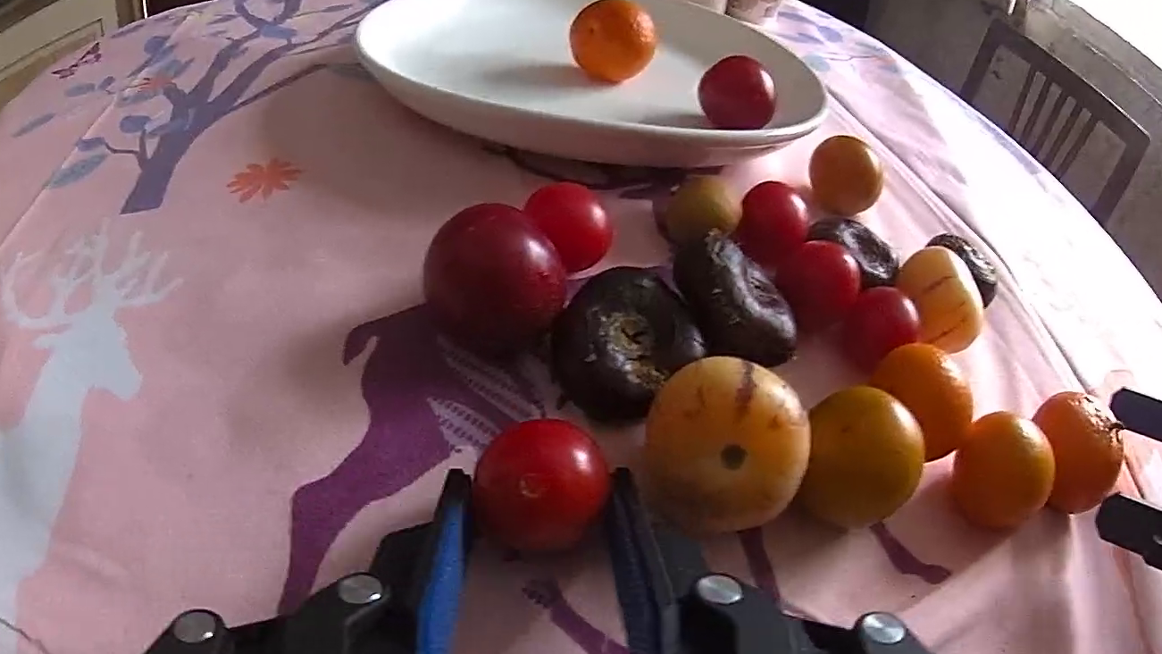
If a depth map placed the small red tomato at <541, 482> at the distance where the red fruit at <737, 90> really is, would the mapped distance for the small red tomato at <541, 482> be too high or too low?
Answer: Too high.
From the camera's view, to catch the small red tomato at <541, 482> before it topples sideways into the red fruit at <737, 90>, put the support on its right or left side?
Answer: Right.
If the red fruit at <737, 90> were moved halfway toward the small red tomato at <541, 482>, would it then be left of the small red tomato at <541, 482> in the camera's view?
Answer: No.
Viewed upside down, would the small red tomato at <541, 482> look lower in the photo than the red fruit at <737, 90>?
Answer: No.
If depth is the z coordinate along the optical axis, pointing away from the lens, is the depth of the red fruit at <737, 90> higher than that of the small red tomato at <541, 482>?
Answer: Yes.
